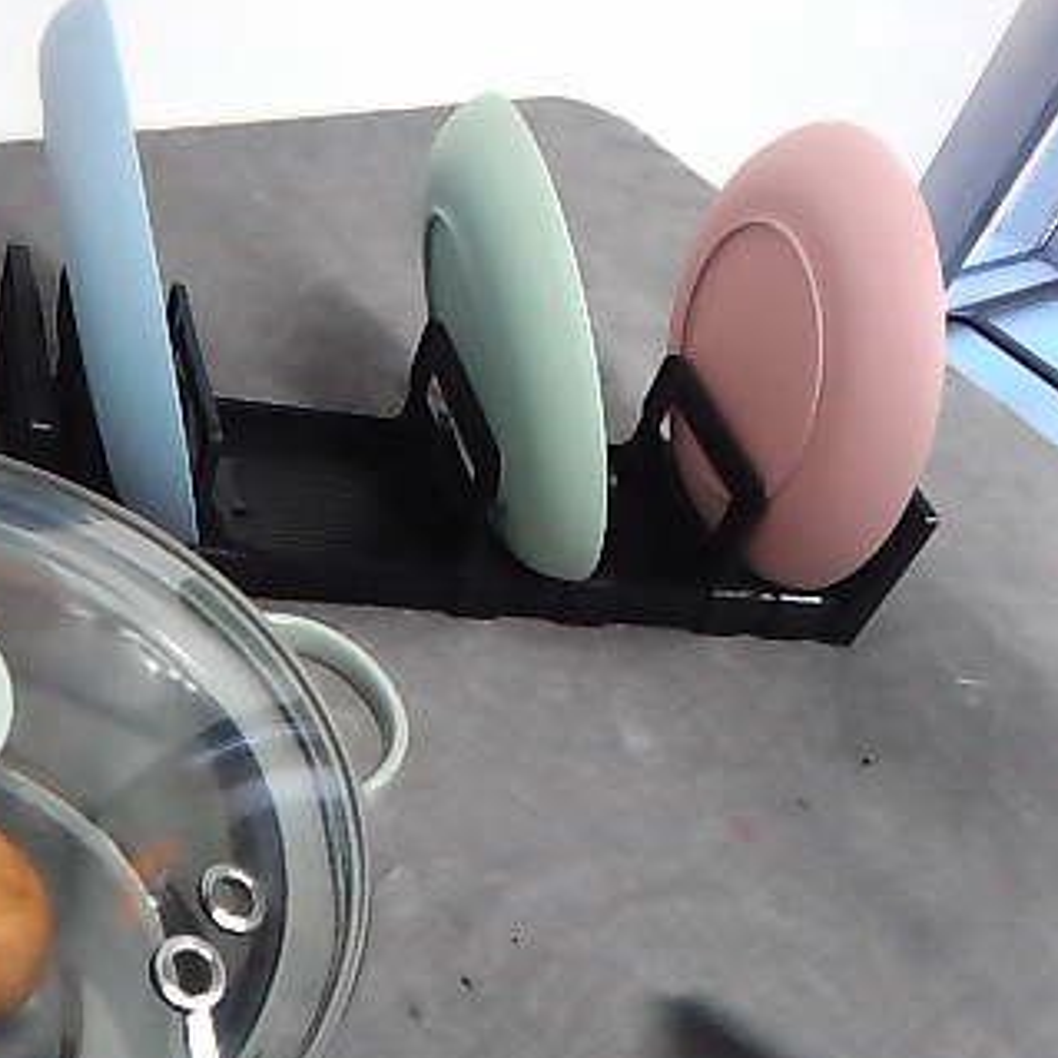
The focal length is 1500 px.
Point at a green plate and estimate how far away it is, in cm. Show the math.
Pixel: (505, 286)
Opposite edges: (459, 112), (575, 578)
Apparent span = √((575 - 459)² + (578 - 112)²) = 480 px
Real span ≈ 18.8 cm
Depth = focal length × real span / apparent span = 1500 × 18.8 / 480 = 58.8 cm
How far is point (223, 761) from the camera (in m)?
0.387
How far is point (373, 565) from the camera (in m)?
0.627
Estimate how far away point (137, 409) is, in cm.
50.0
